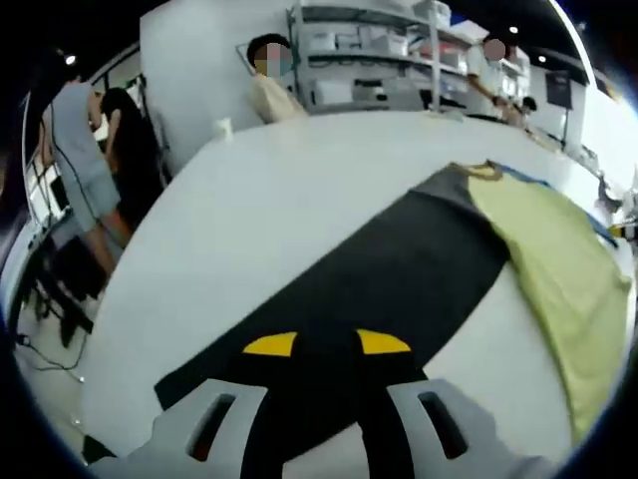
Between the brown collar at x=482, y=172 and the black sleeve at x=399, y=279, the one closer to the camera is the black sleeve.
The spot at pixel x=429, y=212 appears at a camera distance of 21 cm.
The distance between the lens and the spot at pixel x=255, y=218 is 24 cm.
The distance between the lens and the spot at pixel x=358, y=59 is 180 cm.
